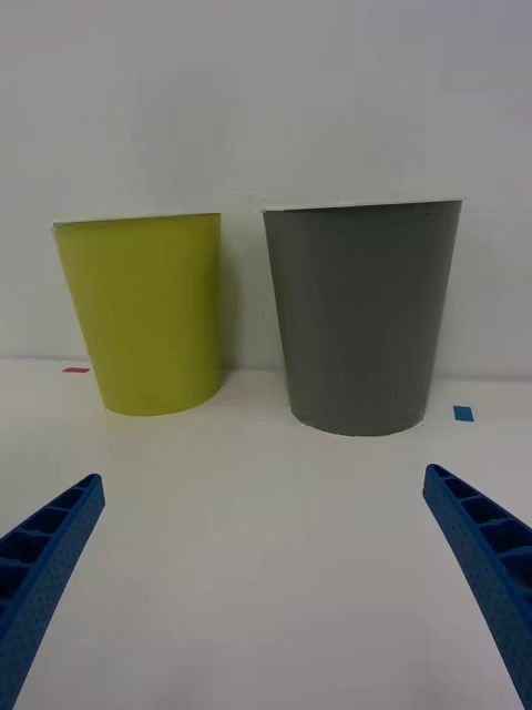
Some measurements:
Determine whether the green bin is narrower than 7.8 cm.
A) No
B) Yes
A
